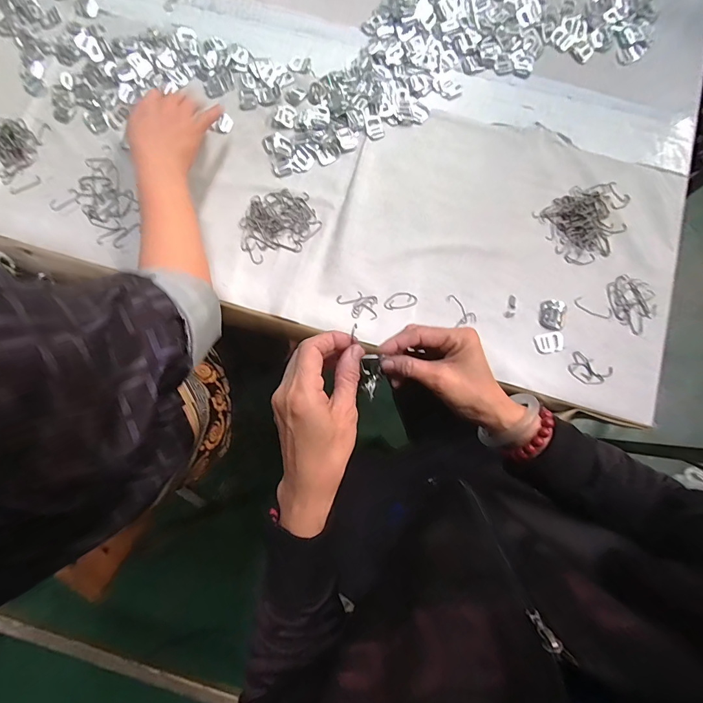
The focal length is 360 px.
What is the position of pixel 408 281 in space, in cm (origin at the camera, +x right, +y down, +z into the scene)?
(7.7, -9.5, 48.3)

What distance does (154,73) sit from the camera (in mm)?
543

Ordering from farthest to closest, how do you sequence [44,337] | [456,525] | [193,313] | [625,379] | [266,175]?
[266,175] > [625,379] > [193,313] > [456,525] > [44,337]

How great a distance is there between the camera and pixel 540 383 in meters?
0.46

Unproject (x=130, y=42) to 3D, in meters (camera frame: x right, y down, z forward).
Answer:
(-0.344, -0.481, 0.553)

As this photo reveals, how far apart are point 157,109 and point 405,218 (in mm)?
334

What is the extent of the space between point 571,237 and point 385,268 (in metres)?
0.26

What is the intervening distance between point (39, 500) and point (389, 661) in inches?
9.43

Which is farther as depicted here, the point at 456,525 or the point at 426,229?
the point at 426,229

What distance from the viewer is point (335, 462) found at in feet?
0.86

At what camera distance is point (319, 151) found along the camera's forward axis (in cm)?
51.8

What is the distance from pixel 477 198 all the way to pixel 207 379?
1.542ft

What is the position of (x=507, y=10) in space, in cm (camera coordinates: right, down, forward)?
(24.0, -52.6, 55.0)

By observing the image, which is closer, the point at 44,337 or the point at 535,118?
the point at 44,337

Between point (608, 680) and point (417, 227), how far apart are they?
0.46 metres

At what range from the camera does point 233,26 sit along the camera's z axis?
563 mm

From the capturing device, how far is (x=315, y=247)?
49.3cm

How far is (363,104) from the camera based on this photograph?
20.67 inches

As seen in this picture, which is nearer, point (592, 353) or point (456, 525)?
point (456, 525)

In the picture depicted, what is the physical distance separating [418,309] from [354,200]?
0.18 metres

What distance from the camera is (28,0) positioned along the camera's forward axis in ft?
1.88

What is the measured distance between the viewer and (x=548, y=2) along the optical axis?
551 mm

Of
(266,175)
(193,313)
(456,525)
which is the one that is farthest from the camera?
(266,175)
